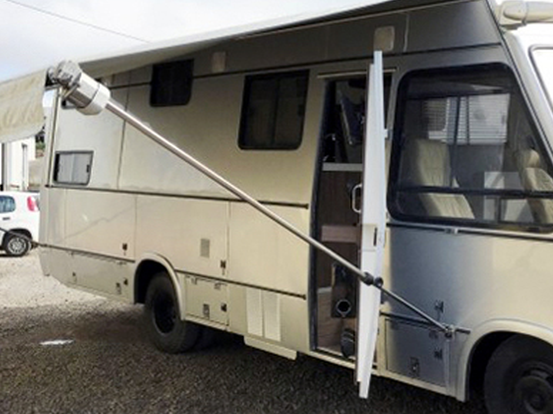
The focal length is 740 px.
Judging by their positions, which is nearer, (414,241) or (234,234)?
(414,241)

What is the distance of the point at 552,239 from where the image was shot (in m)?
3.74

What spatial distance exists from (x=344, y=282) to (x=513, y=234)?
1.61 m

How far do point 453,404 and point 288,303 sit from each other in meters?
1.36

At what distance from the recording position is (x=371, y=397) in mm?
5315

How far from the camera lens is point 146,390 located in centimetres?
569

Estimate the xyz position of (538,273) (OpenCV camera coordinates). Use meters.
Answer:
(1.38, 0.36, 3.81)

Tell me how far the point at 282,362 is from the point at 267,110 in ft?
7.40

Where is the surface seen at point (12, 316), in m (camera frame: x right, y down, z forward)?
(-3.04, 1.27, 8.86)

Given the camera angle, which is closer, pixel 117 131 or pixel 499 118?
pixel 499 118

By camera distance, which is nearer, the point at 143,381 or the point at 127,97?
the point at 143,381

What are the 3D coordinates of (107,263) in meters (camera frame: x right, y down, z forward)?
(-1.56, 0.53, 7.06)

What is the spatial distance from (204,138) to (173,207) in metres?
0.67

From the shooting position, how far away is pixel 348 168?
197 inches

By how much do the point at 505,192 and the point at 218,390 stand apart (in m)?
2.76

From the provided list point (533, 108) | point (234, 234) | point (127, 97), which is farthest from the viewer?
point (127, 97)

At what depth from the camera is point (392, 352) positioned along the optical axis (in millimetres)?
4539

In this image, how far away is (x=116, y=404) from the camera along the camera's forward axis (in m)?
5.36

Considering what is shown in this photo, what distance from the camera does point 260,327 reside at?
17.8 ft

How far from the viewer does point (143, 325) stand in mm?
8177

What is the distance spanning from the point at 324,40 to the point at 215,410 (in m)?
2.67

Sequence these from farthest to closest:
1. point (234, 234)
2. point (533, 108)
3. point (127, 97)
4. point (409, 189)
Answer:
point (127, 97), point (234, 234), point (409, 189), point (533, 108)

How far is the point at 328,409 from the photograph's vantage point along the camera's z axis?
515cm
